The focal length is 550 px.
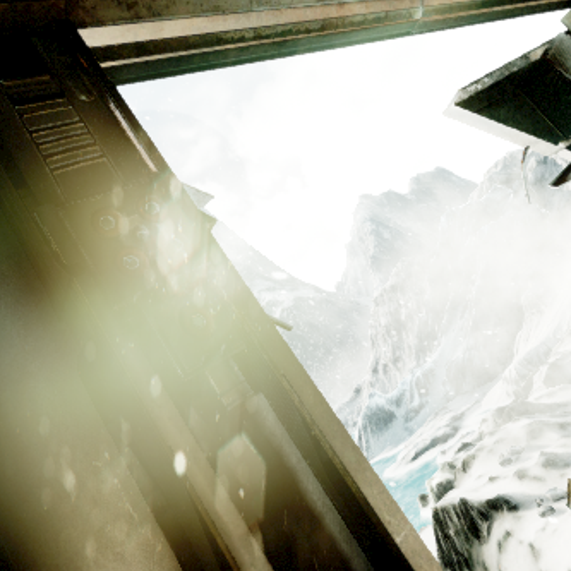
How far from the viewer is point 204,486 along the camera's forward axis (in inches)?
33.4

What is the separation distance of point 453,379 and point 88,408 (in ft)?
55.9

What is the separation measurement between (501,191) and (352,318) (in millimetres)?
33029

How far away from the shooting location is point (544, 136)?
3.76 m

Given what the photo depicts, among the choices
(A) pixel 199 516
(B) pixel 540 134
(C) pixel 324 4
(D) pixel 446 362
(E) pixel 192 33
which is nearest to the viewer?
(A) pixel 199 516

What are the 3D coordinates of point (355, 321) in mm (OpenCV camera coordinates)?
(6417, 3199, 52401)

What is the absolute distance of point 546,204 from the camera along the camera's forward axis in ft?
62.2

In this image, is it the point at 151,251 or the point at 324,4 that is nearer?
the point at 151,251

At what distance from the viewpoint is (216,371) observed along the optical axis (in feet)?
3.17

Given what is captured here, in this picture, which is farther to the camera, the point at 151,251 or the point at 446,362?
the point at 446,362

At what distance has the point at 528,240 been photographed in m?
17.5

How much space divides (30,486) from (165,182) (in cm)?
60

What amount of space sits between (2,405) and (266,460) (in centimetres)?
47

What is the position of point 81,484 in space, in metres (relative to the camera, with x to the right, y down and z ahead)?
(-0.35, 0.34, 0.95)

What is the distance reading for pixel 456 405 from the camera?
52.4 feet

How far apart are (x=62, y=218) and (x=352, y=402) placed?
1099 inches

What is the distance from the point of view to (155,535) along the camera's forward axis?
967 mm

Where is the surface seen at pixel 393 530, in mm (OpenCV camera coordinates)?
(174, 399, 950)

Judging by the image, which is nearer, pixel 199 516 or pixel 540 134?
pixel 199 516

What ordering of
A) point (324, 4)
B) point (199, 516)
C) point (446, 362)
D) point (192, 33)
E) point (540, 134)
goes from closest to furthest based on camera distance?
point (199, 516)
point (192, 33)
point (324, 4)
point (540, 134)
point (446, 362)

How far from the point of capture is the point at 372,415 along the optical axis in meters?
17.8

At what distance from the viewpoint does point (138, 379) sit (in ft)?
2.89

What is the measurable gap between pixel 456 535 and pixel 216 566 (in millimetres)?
5240
